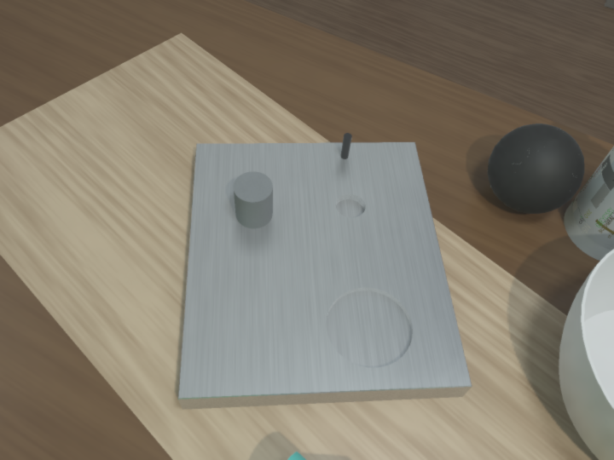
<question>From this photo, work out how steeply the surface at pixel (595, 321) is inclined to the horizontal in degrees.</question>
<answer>~1°</answer>
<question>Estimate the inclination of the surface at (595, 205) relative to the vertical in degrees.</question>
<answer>~0°</answer>
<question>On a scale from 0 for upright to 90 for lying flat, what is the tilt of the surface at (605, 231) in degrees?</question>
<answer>~0°</answer>
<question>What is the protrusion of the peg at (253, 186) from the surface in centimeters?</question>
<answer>~3.0 centimetres</answer>
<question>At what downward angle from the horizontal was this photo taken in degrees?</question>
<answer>~55°</answer>
